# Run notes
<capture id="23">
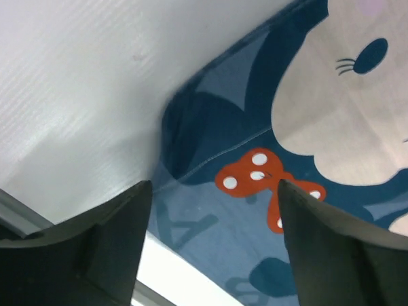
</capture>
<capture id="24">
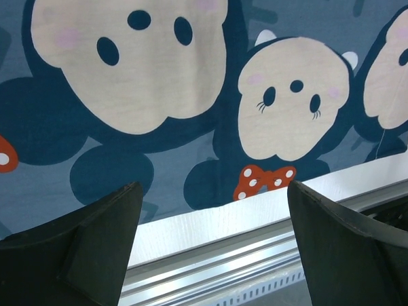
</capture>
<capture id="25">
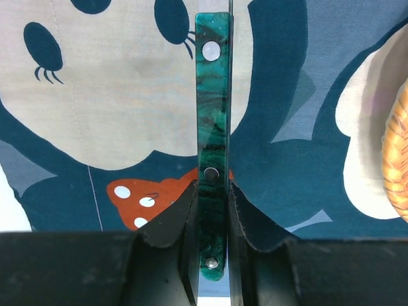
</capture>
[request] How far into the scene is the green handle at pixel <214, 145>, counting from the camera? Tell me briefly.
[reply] 10.8 cm, roughly.
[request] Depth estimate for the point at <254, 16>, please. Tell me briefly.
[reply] Looks like 10.5 cm.
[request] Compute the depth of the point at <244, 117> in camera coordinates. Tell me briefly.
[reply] Maybe 13.0 cm.
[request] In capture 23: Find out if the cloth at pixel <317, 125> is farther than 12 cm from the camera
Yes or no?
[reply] Yes
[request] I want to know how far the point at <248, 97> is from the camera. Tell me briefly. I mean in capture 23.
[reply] Looks like 15.3 cm.
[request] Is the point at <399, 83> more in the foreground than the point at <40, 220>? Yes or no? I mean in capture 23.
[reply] Yes
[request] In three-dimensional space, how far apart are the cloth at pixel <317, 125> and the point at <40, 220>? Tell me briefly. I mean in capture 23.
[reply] About 23.1 cm.
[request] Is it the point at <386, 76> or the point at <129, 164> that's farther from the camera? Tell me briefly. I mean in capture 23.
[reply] Probably the point at <129, 164>.
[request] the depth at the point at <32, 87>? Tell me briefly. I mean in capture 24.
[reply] I'd say 19.0 cm.
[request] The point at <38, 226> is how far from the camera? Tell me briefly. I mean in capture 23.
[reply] Approximately 22.5 cm.
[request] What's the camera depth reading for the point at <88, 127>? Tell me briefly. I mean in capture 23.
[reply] Its depth is about 17.4 cm.
